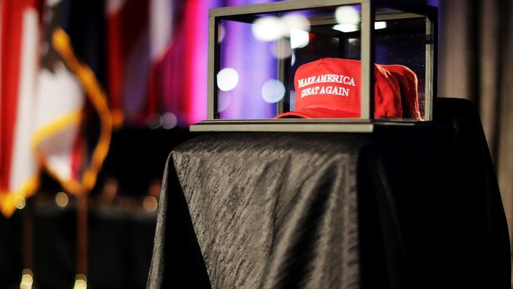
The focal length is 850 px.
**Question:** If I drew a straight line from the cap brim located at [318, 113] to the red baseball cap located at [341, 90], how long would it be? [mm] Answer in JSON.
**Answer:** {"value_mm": 61}

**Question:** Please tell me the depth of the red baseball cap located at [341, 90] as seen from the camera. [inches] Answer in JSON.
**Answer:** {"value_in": 60.2}

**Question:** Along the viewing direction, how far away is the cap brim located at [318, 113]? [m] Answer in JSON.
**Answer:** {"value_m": 1.517}

